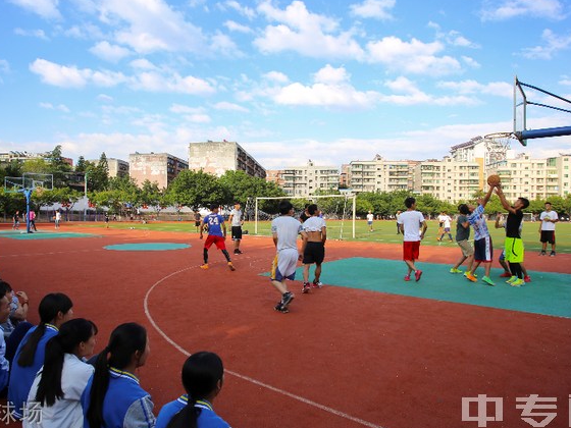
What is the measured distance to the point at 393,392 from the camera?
13.2 feet

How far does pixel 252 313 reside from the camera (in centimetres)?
696

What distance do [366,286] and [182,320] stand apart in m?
4.52

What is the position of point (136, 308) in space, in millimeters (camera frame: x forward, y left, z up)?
(7345, 2756, -1743)

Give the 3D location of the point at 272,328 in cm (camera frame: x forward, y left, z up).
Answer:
(609, 19, -176)

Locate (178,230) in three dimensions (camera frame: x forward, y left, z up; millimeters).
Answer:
(34276, 9178, -1459)

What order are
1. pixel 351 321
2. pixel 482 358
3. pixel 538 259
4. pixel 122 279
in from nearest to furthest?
pixel 482 358 < pixel 351 321 < pixel 122 279 < pixel 538 259

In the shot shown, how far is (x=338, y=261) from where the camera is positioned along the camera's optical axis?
45.6ft

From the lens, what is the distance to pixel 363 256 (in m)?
15.6

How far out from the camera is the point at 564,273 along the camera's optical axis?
11223mm

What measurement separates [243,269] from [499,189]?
281 inches

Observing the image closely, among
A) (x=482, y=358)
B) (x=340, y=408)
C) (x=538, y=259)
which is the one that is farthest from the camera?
(x=538, y=259)

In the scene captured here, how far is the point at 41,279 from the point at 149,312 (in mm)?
4984

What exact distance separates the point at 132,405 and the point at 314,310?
16.2 ft

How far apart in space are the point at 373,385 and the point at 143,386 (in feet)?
7.99

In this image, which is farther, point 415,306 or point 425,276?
point 425,276

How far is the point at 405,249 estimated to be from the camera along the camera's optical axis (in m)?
9.82

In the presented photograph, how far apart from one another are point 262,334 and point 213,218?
21.7ft

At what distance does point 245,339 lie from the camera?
5589 millimetres

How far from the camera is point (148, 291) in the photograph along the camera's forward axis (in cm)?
876

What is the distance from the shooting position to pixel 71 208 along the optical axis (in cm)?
5739

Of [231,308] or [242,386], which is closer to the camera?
[242,386]
